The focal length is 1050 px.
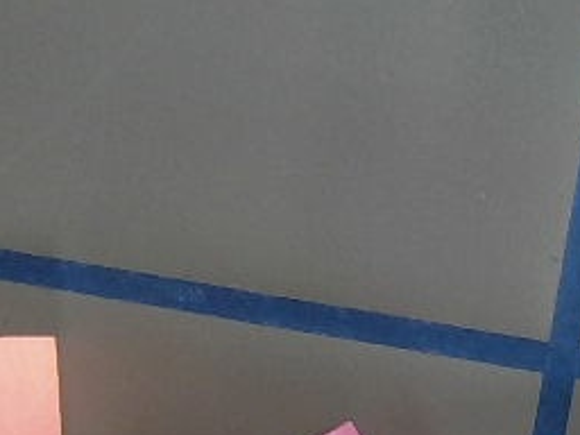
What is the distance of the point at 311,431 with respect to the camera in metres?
0.33

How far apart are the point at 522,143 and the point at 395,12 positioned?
0.06 m

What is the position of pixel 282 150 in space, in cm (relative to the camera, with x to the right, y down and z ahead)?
(-0.2, -2.1, 34.0)

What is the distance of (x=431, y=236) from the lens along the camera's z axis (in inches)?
12.92

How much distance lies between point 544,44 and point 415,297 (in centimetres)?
9.0

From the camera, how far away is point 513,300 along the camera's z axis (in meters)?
0.32

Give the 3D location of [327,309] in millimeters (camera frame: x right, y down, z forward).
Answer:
(12, 29, 332)

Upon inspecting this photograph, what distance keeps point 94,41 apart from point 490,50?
0.13 m

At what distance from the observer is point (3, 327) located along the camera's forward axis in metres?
0.35

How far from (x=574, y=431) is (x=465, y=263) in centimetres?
6.2

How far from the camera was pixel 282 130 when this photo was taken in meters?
0.34

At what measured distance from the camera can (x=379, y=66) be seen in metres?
0.34

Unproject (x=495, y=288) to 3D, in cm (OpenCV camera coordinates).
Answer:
(6.4, 2.2, 32.3)

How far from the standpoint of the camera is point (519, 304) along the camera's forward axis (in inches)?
12.63

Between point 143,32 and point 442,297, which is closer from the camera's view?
point 442,297

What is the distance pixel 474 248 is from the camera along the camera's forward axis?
12.80 inches

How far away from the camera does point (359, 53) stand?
1.110ft

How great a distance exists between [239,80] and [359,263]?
0.07 m

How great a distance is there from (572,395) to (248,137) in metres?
0.13

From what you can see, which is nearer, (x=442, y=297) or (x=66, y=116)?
(x=442, y=297)
